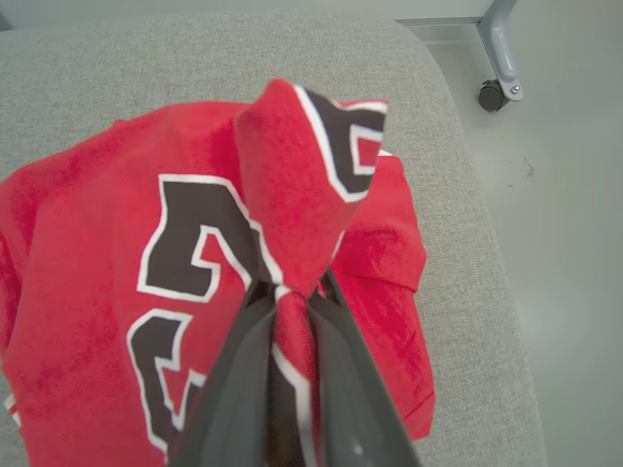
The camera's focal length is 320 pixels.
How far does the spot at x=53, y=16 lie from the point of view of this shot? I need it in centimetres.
approximately 23.4 centimetres
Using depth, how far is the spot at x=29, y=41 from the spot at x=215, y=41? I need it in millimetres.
approximately 138 millimetres
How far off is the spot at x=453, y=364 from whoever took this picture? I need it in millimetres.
approximately 186 millimetres
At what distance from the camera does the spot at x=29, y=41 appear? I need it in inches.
approximately 8.2 inches
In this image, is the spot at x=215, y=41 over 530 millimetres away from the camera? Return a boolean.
false
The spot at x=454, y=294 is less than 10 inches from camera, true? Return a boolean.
true
